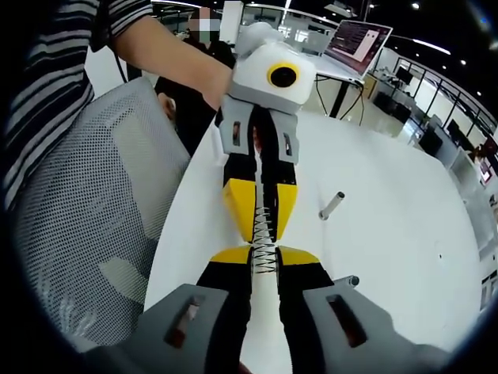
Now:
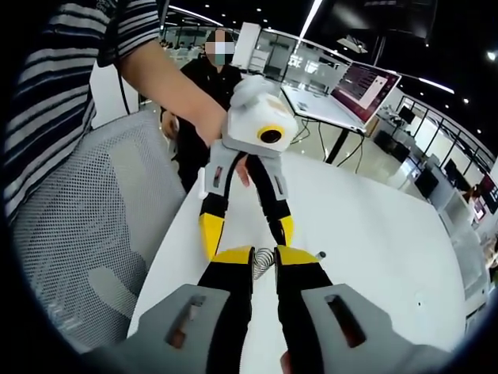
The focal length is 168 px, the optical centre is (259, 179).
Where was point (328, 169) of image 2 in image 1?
[332, 122]
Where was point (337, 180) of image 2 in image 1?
[342, 132]
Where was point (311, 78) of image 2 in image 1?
[302, 46]
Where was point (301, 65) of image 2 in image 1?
[290, 35]
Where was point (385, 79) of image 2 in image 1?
[377, 32]
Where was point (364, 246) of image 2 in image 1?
[379, 194]
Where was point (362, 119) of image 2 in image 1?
[358, 71]
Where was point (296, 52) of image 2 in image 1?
[283, 23]
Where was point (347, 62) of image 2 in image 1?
[337, 27]
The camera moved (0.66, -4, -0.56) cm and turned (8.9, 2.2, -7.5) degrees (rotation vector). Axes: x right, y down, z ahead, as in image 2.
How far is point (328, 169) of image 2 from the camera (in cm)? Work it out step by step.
Same point in image 1: (332, 122)
Lens distortion: too large to triangulate
Depth by eye ≈ 55.2 cm
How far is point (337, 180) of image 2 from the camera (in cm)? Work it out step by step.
Same point in image 1: (342, 132)
Lens distortion: too large to triangulate
Depth by eye ≈ 51.0 cm
